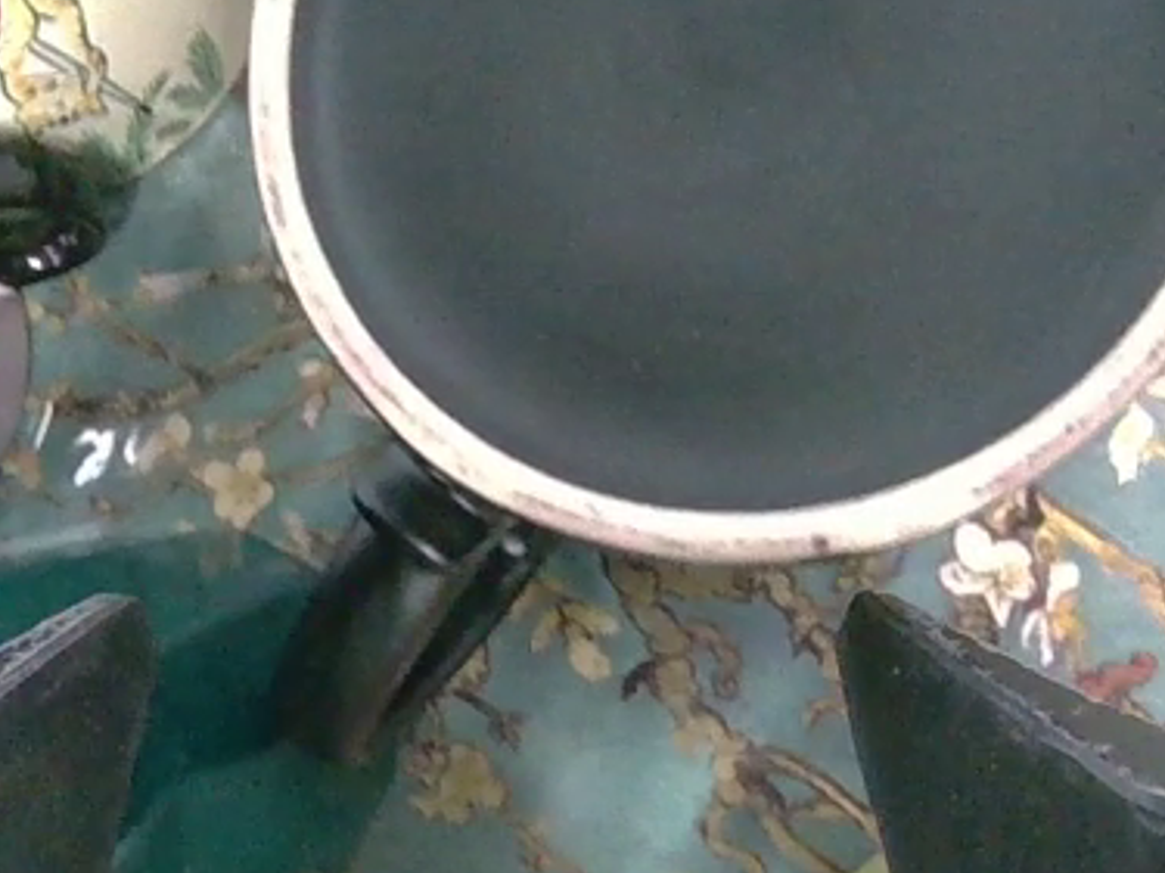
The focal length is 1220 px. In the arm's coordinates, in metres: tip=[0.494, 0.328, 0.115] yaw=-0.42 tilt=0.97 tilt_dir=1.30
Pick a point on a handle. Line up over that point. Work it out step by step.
Handle: pixel (430, 570)
Where the gripper would land: (590, 601)
Gap right in the image ~ -0.006 m
Gap up in the image ~ 0.007 m
Image right, in the arm's axes = (cos(yaw), sin(yaw)) = (cos(-0.42), sin(-0.42)) = (0.913, -0.408)
Image up, in the arm's axes = (-sin(yaw), cos(yaw)) = (0.408, 0.913)
Move = gap right * image right + gap up * image up = -0.006 * (0.913, -0.408) + 0.007 * (0.408, 0.913) = (-0.003, 0.009) m
New position = tip + move = (0.494, 0.328) + (-0.003, 0.009) = (0.491, 0.337) m
Length of the move = sqrt((-0.003)**2 + 0.009**2) = 0.009 m
Lined up before moving (within 0.02 m)? 0.009 < 0.02, so yes
